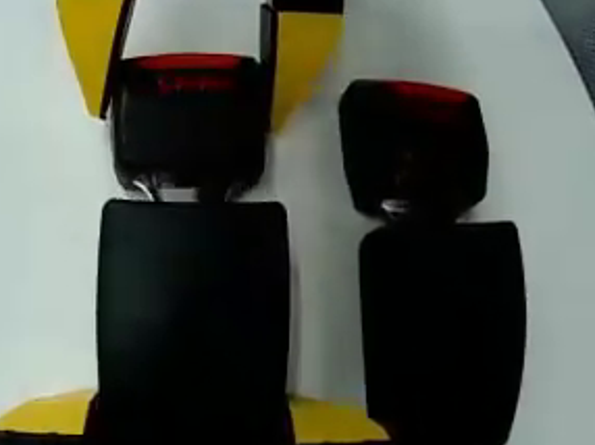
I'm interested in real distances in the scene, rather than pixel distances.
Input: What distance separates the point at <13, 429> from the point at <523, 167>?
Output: Somewhere around 21.1 centimeters.
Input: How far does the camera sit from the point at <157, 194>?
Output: It's roughly 13.6 centimeters from the lens.
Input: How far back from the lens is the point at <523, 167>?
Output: I'd say 18.6 centimeters.
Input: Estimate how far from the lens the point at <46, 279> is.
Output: 12.8 centimeters.
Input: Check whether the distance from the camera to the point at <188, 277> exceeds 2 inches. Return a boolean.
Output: True
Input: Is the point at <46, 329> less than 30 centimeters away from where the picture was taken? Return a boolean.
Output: True
